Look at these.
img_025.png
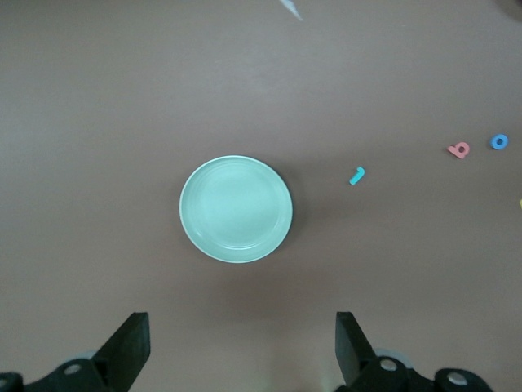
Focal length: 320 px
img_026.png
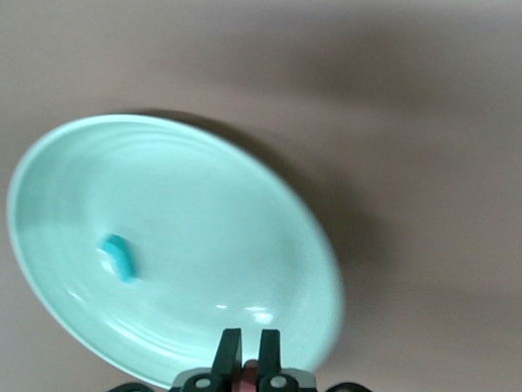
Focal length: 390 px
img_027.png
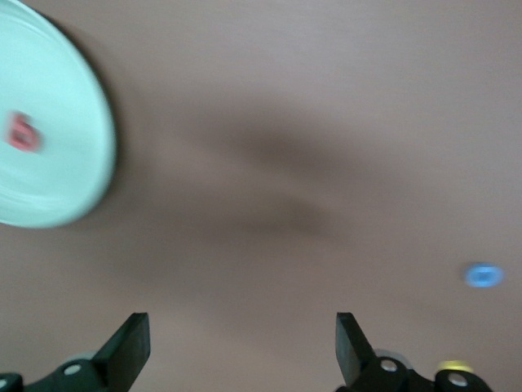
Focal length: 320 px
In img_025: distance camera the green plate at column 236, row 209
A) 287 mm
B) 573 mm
B
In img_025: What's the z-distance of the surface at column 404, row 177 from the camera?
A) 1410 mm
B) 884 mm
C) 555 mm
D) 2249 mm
C
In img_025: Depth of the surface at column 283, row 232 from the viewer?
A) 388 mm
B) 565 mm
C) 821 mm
B
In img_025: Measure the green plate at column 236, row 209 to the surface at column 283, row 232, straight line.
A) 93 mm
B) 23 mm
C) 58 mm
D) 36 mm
A
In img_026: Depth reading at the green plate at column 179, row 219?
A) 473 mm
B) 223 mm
B
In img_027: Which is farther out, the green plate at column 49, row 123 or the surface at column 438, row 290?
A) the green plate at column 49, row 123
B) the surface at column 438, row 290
B
